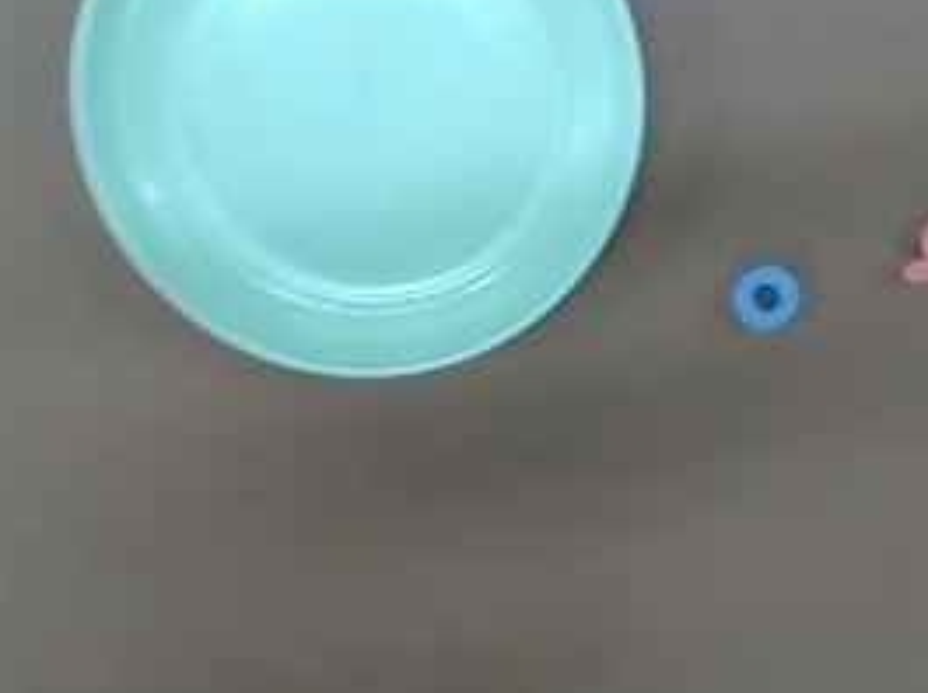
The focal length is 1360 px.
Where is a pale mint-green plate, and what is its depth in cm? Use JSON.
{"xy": [362, 89], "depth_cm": 49.0}
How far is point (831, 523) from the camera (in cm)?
53.8
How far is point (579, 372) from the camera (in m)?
0.521
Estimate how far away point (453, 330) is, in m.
0.497
